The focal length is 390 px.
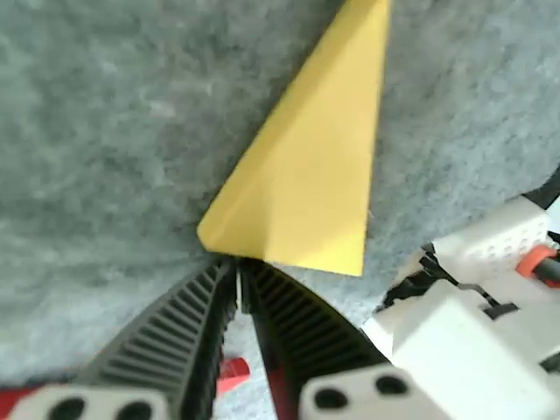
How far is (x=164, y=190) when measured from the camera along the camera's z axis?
3.74 inches

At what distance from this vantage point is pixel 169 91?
82 millimetres

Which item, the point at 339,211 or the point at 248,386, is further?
the point at 248,386

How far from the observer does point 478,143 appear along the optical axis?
5.86 inches

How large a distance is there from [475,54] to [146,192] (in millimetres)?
103

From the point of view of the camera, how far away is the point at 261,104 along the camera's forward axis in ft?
0.31

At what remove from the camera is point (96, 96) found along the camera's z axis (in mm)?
76

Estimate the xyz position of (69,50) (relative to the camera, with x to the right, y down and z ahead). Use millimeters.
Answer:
(-36, -28, 69)

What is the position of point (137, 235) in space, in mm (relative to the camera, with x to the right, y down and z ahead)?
(-35, 6, 99)

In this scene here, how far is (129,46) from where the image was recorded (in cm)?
7.3

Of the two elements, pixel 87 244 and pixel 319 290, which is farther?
pixel 319 290

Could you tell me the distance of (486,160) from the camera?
0.16 meters

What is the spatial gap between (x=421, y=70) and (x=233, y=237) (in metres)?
0.07

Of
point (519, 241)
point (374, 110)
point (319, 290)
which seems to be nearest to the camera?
point (374, 110)

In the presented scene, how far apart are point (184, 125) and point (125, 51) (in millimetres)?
19

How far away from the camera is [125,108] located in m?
0.08

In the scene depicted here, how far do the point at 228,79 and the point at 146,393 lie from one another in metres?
0.07

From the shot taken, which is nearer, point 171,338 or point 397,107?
point 171,338

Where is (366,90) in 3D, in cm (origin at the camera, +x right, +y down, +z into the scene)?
(2.2, -3.0, 9.8)

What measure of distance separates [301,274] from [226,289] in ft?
0.15

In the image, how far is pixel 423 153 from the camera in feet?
0.45

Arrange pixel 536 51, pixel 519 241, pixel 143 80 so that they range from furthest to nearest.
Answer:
pixel 519 241 → pixel 536 51 → pixel 143 80

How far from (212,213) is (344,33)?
55 mm
